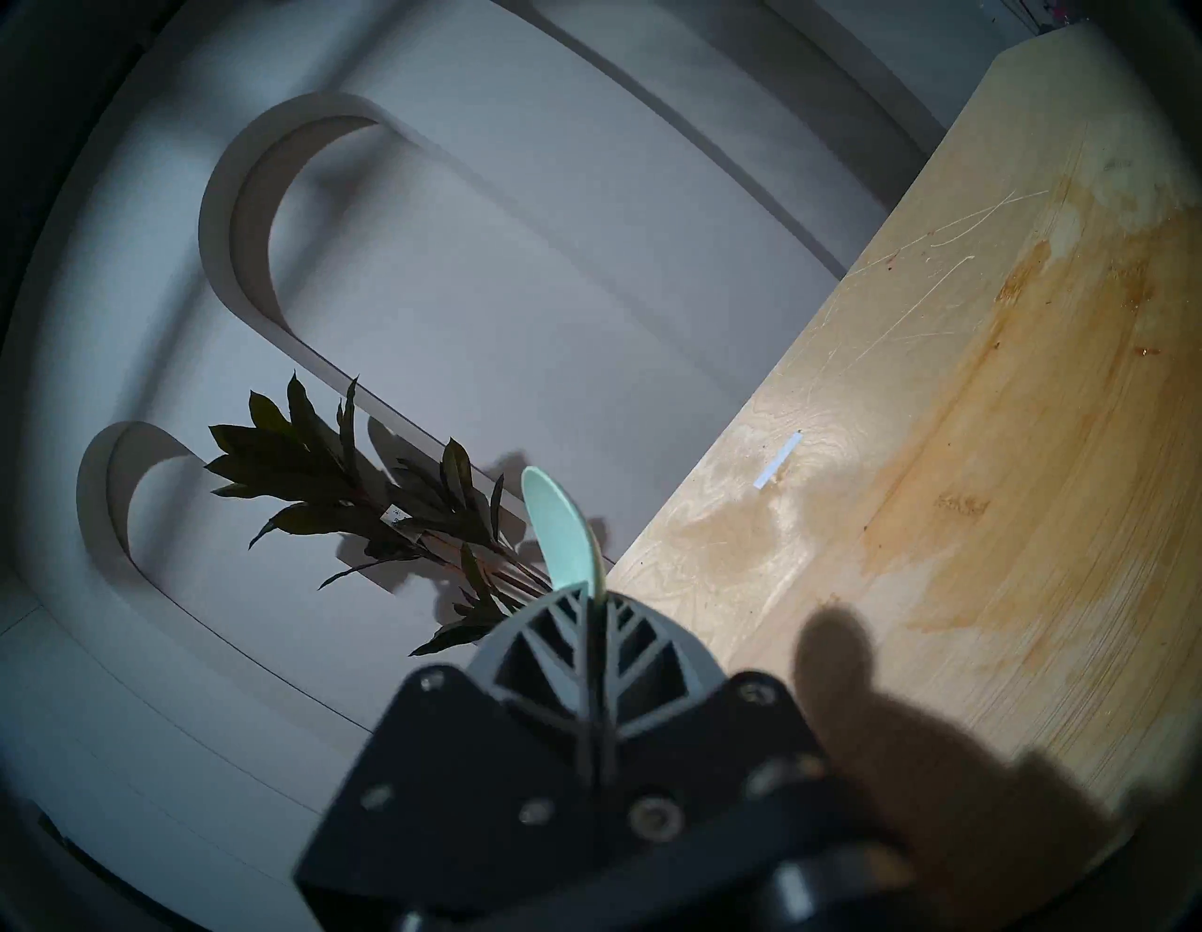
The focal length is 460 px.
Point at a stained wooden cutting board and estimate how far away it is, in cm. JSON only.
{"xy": [966, 570], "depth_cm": 12.6}
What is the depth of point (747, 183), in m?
1.530
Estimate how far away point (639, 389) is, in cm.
166.0
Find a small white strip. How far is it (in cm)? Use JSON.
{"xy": [790, 445], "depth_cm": 28.6}
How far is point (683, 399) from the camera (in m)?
1.680
